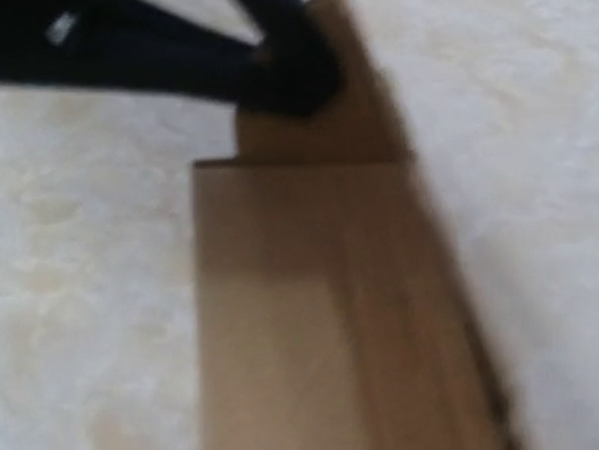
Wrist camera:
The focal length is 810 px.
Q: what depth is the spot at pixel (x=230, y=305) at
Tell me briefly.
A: Its depth is about 176 mm.
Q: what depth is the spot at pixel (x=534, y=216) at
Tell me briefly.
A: Its depth is about 335 mm.
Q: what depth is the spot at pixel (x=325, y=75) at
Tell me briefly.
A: Its depth is about 187 mm.
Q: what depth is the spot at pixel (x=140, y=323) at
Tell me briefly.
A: Its depth is about 299 mm.
